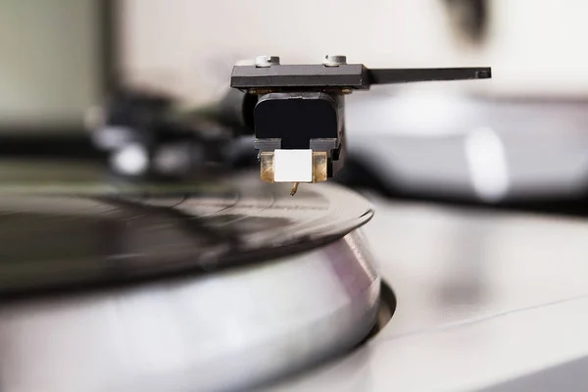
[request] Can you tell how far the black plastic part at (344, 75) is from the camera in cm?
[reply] about 17.4 cm
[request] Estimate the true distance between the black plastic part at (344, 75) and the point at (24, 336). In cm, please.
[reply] about 7.2 cm
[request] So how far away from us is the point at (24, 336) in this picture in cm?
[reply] about 14.2 cm
